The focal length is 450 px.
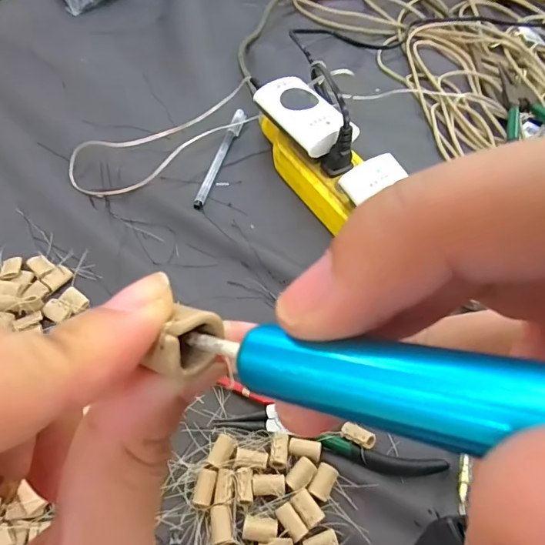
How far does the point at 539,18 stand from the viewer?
575 mm

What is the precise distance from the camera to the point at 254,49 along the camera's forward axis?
0.546m

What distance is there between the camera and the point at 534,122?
1.580ft

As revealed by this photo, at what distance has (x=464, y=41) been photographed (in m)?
0.567

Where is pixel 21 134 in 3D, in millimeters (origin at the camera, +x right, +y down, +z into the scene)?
(-250, -137, 445)

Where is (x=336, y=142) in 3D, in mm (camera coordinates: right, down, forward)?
(54, -108, 373)

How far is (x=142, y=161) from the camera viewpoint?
0.420 meters

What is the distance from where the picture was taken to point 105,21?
1.846ft

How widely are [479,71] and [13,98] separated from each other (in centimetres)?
52.7

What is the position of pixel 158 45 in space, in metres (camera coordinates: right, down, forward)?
(-0.138, -0.276, 0.544)

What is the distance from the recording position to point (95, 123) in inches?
18.35

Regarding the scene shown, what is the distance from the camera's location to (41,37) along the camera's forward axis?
0.538 m

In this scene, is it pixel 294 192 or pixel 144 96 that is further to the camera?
pixel 144 96

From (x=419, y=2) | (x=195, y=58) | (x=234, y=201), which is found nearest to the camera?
(x=234, y=201)

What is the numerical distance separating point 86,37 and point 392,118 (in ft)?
1.253

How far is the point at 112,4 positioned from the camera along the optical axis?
586 millimetres

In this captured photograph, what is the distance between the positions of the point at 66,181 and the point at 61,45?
0.234 m

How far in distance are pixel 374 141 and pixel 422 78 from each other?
13.6 centimetres

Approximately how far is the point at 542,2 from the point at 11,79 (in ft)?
2.230

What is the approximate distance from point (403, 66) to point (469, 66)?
0.267 ft

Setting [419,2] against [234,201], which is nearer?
[234,201]

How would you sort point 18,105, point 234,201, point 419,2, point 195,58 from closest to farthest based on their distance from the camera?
point 234,201 → point 18,105 → point 195,58 → point 419,2
